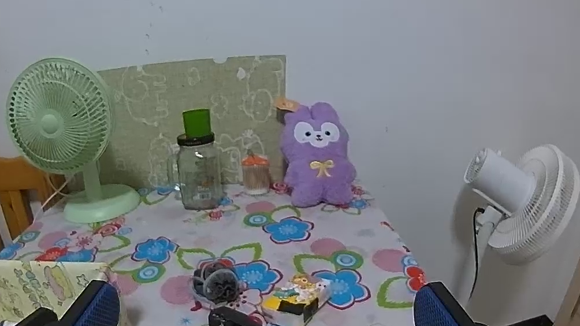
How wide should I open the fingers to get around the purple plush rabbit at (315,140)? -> about 0.121 m
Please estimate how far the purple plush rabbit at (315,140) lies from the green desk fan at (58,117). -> about 0.475 m
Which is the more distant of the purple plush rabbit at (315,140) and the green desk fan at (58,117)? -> the purple plush rabbit
